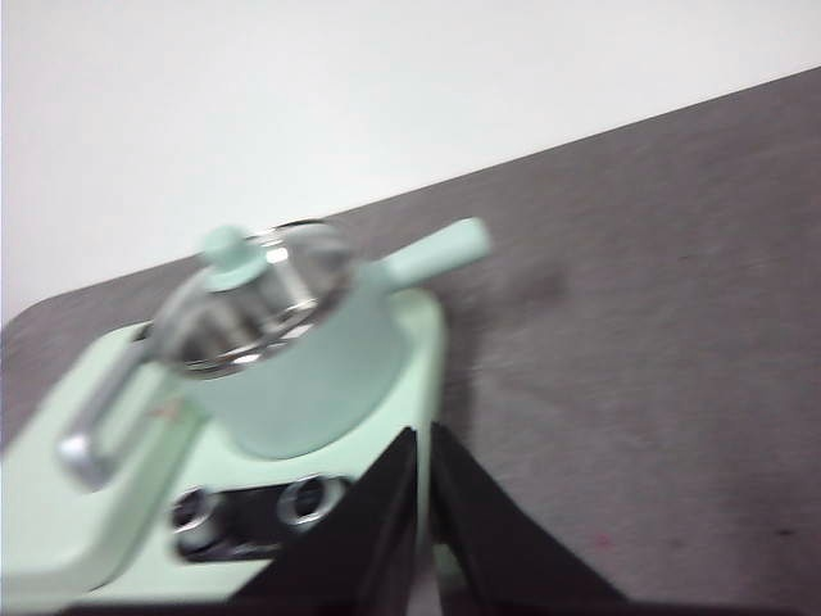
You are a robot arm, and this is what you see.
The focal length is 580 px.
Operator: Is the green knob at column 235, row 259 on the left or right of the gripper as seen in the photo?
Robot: For the green knob at column 235, row 259, it's left.
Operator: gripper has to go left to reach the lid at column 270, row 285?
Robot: Yes
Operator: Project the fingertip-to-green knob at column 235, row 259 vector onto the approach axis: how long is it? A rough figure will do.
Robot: Still 25 cm.
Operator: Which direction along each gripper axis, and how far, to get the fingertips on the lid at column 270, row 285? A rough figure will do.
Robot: It's 10 cm to the left, 6 cm down and 27 cm forward in the gripper's frame.
